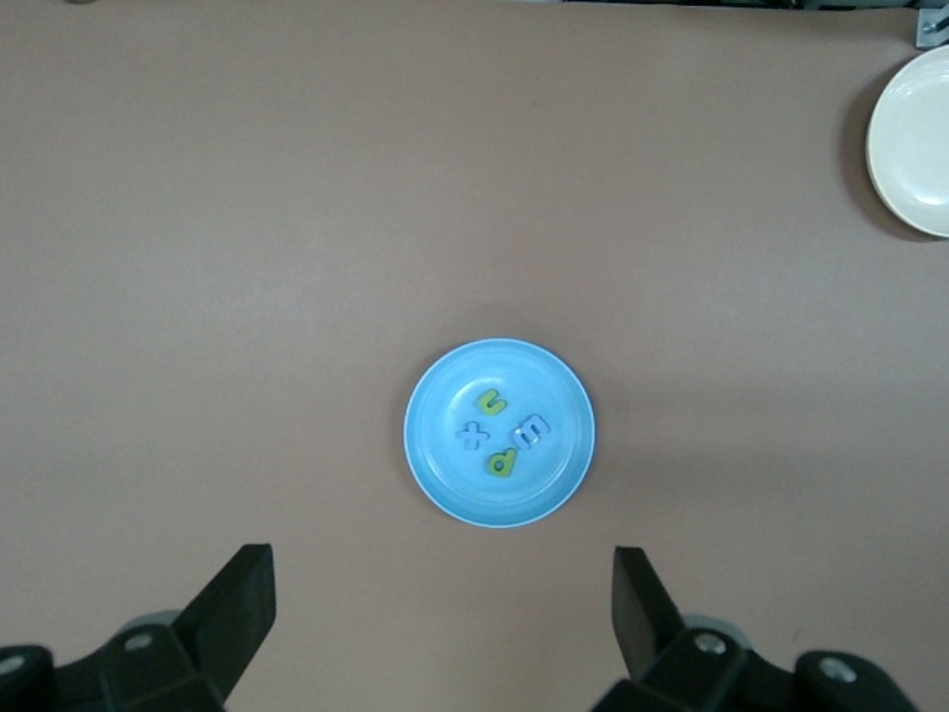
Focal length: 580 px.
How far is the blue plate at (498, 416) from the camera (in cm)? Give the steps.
Physical size: about 19.8 cm
Opposite edges: (499, 338), (499, 527)
Size in the image = 527 - 338 = 189 px
Distance = focal length * physical size / size in the image = 580 * 19.8 / 189 = 60.8 cm
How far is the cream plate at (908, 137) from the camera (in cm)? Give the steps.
Physical size: about 16.1 cm
Opposite edges: (908, 64), (908, 223)
Size in the image = 223 - 64 = 159 px
Distance = focal length * physical size / size in the image = 580 * 16.1 / 159 = 58.7 cm
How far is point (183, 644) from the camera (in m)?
0.109
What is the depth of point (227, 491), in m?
0.623
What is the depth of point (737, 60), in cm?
61.6
